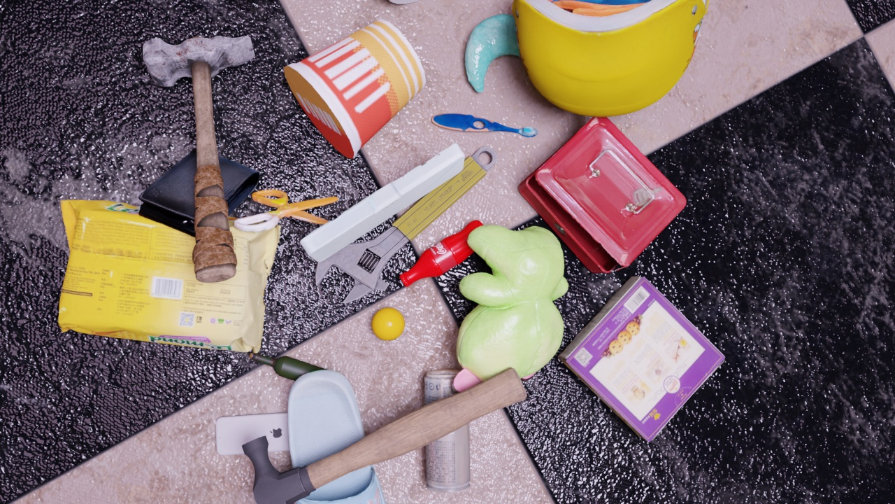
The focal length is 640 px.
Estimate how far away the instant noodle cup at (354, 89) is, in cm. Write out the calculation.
Edges: (308, 117), (420, 61)
Real size across the view ≈ 14.5 cm
Size in pixels = √((420 - 308)² + (117 - 61)²) = 125 px
Depth = focal length × real size / size in pixels = 640 × 14.5 / 125 = 74.2 cm
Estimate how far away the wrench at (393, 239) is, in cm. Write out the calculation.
Edges: (317, 289), (496, 161)
Real size across the view ≈ 27.1 cm
Size in pixels = √((496 - 317)² + (289 - 161)²) = 220 px
Depth = focal length × real size / size in pixels = 640 × 27.1 / 220 = 78.8 cm
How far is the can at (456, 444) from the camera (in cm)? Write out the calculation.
Edges: (445, 369), (447, 491)
Real size across the view ≈ 14.5 cm
Size in pixels = √((447 - 445)² + (491 - 369)²) = 122 px
Depth = focal length × real size / size in pixels = 640 × 14.5 / 122 = 76.1 cm
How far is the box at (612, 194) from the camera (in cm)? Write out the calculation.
Edges: (556, 151), (647, 245)
Real size across the view ≈ 15.9 cm
Size in pixels = √((647 - 556)² + (245 - 151)²) = 131 px
Depth = focal length × real size / size in pixels = 640 × 15.9 / 131 = 77.7 cm
